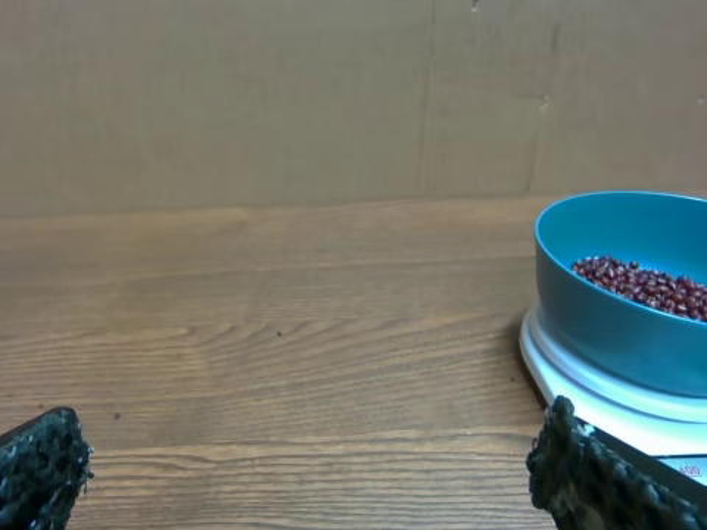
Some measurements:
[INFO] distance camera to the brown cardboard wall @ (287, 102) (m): 0.555
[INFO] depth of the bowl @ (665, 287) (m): 0.343
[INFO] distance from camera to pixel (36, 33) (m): 0.489
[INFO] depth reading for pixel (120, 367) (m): 0.346
